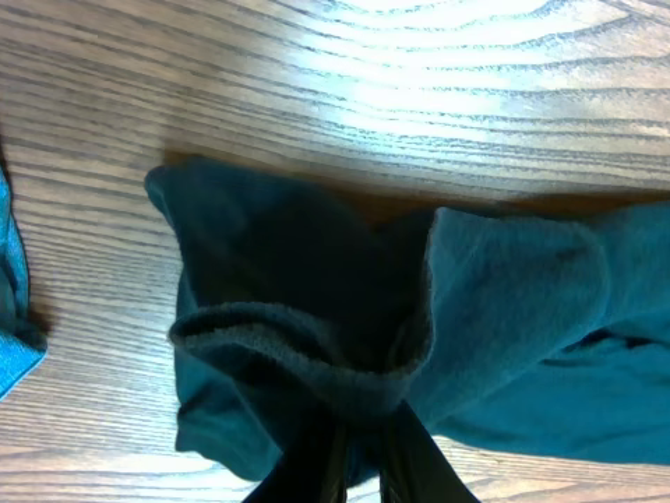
Prompt: Which lies at a shorter distance from the camera: point (x=337, y=405) or point (x=598, y=305)?
Response: point (x=337, y=405)

Prompt: What is the depth value of point (x=34, y=400) in centimeters? Leave out the unit.
Response: 24.0

Prompt: How far is point (x=179, y=154) from where the picture was taken in centimeters? Leave out the unit.
Response: 20.3

